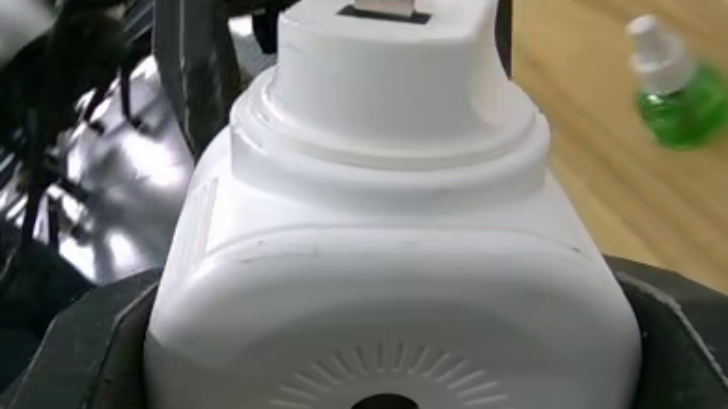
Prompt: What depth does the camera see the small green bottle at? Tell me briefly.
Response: About 381mm from the camera.

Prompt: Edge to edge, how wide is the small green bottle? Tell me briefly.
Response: Probably around 39mm.

